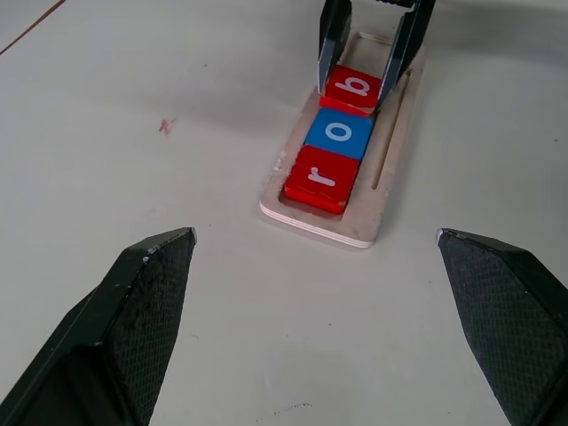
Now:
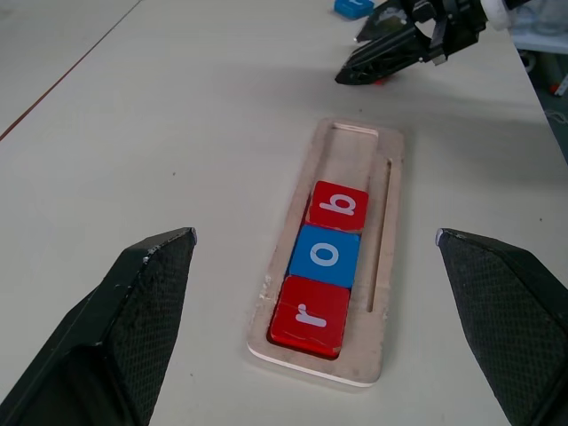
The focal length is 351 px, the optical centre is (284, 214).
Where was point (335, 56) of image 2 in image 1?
out of view
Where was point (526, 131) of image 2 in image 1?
[551, 58]
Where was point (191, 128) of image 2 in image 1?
[220, 22]
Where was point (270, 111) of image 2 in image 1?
[298, 15]
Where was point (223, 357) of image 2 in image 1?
[237, 209]
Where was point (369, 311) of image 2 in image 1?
[373, 188]
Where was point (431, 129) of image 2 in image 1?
[455, 47]
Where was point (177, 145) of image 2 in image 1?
[207, 36]
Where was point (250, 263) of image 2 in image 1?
[268, 139]
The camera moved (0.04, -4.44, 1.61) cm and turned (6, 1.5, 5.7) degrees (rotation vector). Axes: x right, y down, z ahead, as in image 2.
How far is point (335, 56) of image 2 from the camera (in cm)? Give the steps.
In image 1: out of view, so can't triangulate
Depth: about 29.8 cm
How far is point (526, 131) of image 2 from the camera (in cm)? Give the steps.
In image 1: (551, 58)
Lens distortion: small
Corrected for the turn = (551, 58) rotated by (-6, -1.5, -5.7) degrees = (512, 79)
Disparity in y = 79 - 131 = -52 px
Pixels from centre = 79 - 214 = -135 px
Depth = (focal length * move down - pixels from centre * move ahead) / disparity = (351 * (-4.44) - (-135) * 1.61) / (-52) = (-1558.44 - (-217.35)) / (-52) = -1341.09 / (-52) = 25.8 cm
